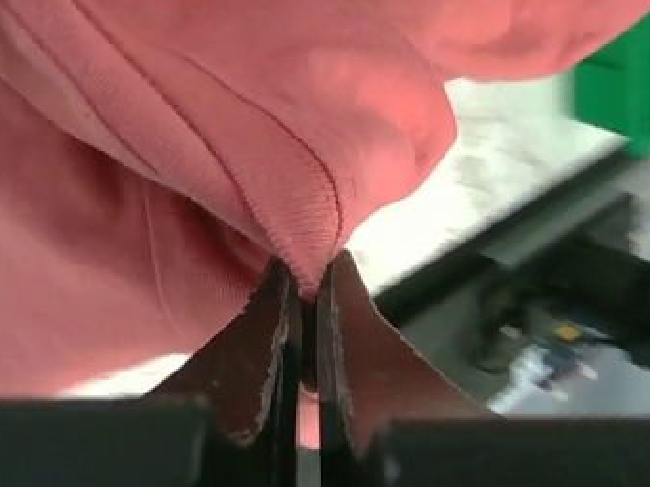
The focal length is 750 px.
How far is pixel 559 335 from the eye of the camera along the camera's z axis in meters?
0.614

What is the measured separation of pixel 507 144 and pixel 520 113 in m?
0.023

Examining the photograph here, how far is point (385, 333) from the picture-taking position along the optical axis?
102mm

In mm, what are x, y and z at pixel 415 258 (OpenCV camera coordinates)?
(56, 9, 468)

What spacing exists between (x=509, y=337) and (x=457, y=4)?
34.8 centimetres

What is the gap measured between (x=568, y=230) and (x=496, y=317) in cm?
10.2

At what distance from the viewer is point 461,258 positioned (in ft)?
1.652

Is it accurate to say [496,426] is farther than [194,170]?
No

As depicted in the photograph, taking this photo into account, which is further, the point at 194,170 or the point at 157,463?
the point at 194,170

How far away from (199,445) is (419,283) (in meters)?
0.450

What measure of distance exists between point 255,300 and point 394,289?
0.357m

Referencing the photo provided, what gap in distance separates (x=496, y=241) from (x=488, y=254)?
0.035 ft

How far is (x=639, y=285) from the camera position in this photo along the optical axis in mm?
523

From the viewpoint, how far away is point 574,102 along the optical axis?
524 mm

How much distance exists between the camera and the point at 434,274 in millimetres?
489

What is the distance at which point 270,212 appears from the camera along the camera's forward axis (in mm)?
142

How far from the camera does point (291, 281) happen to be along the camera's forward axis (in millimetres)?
124

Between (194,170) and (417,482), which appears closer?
(417,482)

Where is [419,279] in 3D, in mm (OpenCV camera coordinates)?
(60, 22, 482)

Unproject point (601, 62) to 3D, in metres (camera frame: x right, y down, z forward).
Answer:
(0.184, -0.121, 0.489)

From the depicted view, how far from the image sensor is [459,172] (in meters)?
0.471
